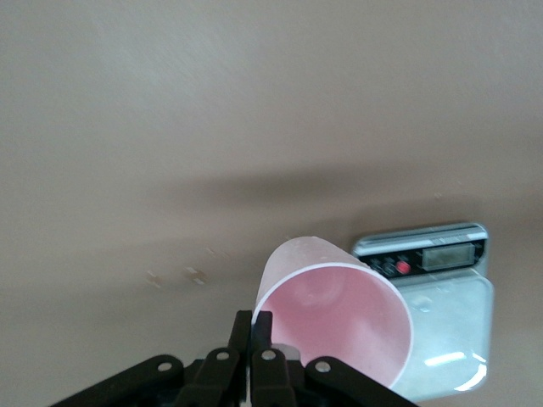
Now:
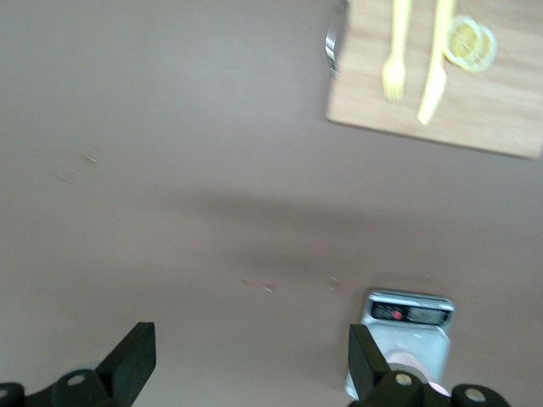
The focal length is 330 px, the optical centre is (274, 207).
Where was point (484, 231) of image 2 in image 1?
[512, 100]
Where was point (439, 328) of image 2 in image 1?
[474, 270]
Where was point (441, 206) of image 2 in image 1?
[434, 75]
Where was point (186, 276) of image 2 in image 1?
[59, 296]
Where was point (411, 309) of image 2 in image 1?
[423, 252]
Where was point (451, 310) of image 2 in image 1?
[485, 238]
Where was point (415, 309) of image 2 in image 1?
[430, 250]
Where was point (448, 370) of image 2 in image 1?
[496, 324]
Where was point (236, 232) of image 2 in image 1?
[111, 205]
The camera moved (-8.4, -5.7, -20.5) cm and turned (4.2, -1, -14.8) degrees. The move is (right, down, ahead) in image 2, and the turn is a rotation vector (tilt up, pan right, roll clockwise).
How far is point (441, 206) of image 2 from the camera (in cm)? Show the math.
Same point in image 1: (434, 75)
Lens distortion: small
With the camera's turn undone = (434, 75) rotated by (-4.2, 1, 14.8) degrees = (463, 146)
Shift in y = 146 - 206 = -60 px
Pixels from centre = 146 - 207 = -61 px
Depth = (focal length * move down - pixels from centre * move ahead) / shift = (330 * (-5.7) - (-61) * (-20.5)) / (-60) = (-1881 - 1250.5) / (-60) = -3131.5 / (-60) = 52.2 cm
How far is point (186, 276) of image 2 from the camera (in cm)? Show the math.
Same point in image 1: (59, 296)
Lens distortion: small
With the camera's turn undone = (59, 296) rotated by (-4.2, 1, 14.8) degrees = (45, 263)
Shift in x = 45 - 186 = -141 px
Pixels from centre = 45 - 274 = -229 px
Depth = (focal length * move right - pixels from centre * move ahead) / shift = (330 * (-8.4) - (-229) * (-20.5)) / (-141) = (-2772 - 4694.5) / (-141) = -7466.5 / (-141) = 53.0 cm
